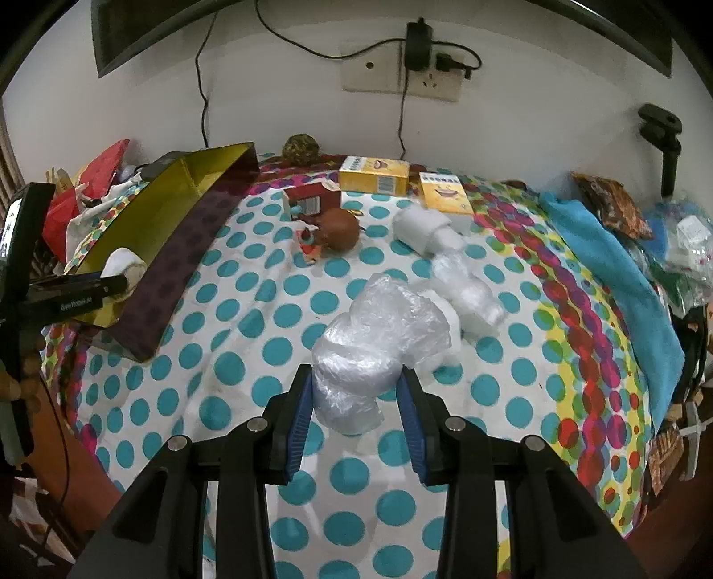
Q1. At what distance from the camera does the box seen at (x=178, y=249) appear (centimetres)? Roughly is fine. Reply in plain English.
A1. Estimated at 22 cm.

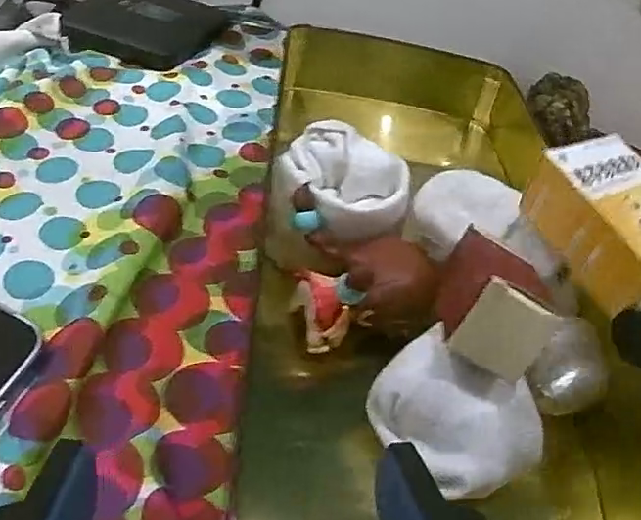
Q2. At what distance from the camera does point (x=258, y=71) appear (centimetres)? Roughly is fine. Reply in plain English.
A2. Estimated at 42 cm.

